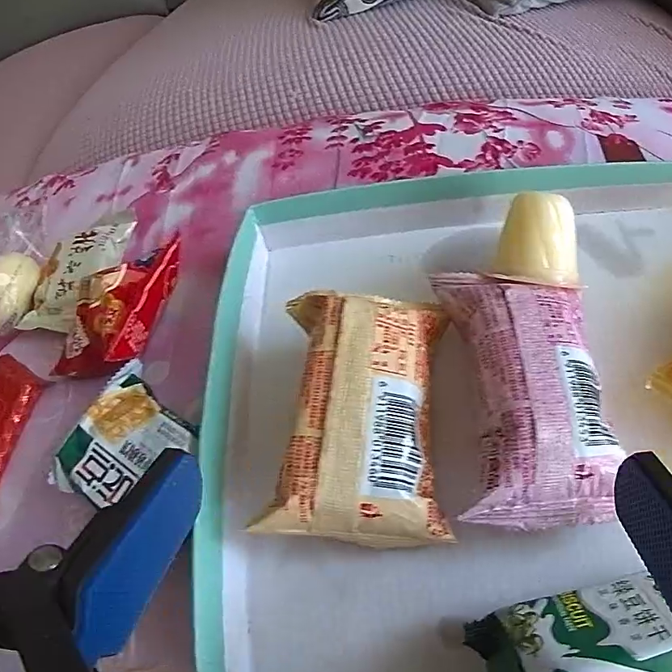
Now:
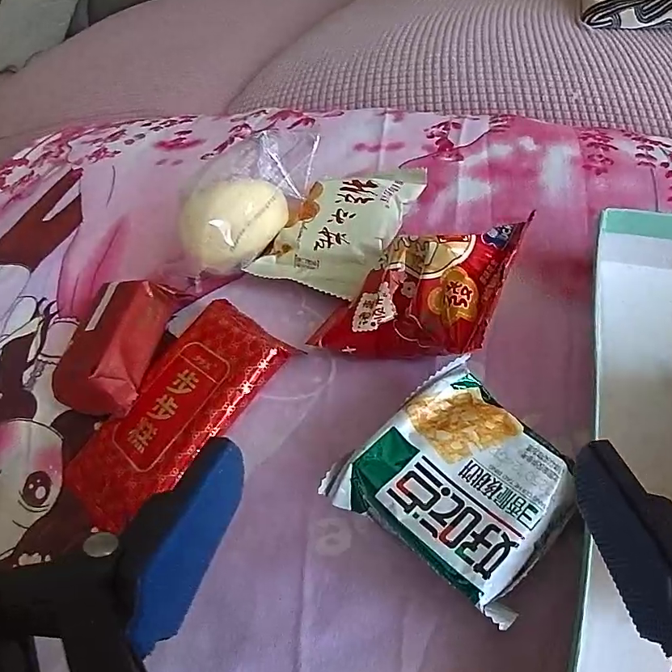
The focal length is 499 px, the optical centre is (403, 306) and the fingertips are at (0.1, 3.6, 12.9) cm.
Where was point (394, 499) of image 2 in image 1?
[80, 477]
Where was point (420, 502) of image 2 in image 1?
[96, 477]
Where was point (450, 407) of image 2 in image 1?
[119, 402]
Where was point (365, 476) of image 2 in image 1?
[64, 464]
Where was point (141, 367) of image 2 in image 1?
out of view
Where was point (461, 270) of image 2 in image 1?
[110, 295]
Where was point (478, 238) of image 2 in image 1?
[127, 266]
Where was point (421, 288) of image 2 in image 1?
[91, 315]
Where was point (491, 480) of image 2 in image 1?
[139, 453]
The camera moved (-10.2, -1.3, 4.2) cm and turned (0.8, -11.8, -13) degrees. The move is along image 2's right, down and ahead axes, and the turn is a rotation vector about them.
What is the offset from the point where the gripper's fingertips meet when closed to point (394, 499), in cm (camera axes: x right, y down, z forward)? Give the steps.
In image 1: (80, 477)
Lens distortion: too large to triangulate
Depth ≈ 13.9 cm
Right of the camera ≈ -0.3 cm
Down from the camera ≈ 5.7 cm
From the fingertips = (right, down, depth) - fingertips = (-0.3, 5.7, 13.9) - (0.1, 3.6, 12.9) = (-0.4, 2.1, 1.0) cm
Between the fingers? no
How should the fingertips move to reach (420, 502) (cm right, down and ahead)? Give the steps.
In image 1: (96, 477)
Lens distortion: too large to triangulate
Depth ≈ 13.8 cm
Right of the camera ≈ 0.5 cm
Down from the camera ≈ 5.7 cm
From the fingertips = (right, down, depth) - fingertips = (0.5, 5.7, 13.8) - (0.1, 3.6, 12.9) = (0.4, 2.1, 0.9) cm
Between the fingers? no
